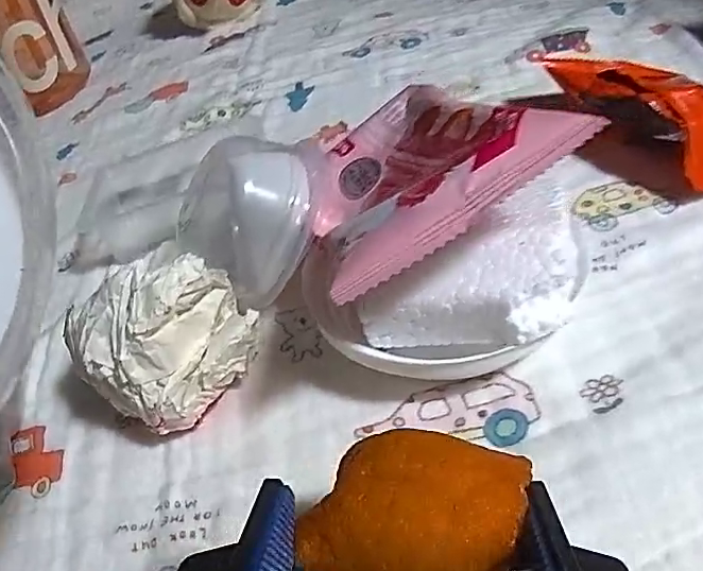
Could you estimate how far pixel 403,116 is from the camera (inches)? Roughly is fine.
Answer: 9 inches
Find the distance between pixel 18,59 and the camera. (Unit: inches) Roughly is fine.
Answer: 17 inches
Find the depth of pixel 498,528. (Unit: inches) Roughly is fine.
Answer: 4 inches
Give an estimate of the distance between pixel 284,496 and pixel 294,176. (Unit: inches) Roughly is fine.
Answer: 5 inches
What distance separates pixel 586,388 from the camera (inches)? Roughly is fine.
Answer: 7 inches
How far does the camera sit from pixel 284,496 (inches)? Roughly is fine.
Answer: 4 inches
